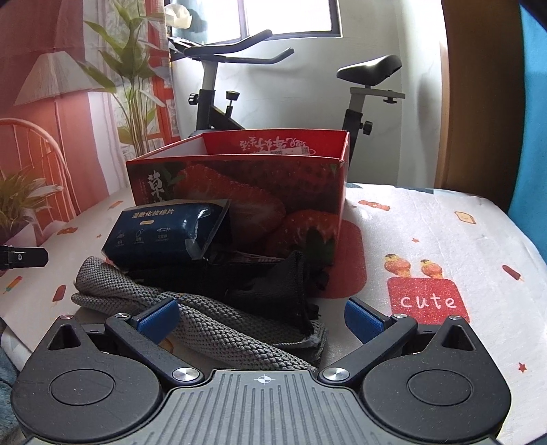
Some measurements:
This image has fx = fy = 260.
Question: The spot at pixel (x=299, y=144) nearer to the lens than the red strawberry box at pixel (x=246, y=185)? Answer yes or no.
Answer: No

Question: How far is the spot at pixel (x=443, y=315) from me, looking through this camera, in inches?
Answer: 8.1 inches

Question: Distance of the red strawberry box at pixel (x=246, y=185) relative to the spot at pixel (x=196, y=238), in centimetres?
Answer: 8.5 centimetres

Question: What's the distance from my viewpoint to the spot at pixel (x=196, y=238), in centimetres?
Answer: 23.7 centimetres

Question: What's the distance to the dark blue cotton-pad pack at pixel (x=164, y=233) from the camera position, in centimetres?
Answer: 24.2 centimetres

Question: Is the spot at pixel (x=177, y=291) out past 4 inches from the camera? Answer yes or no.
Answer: Yes

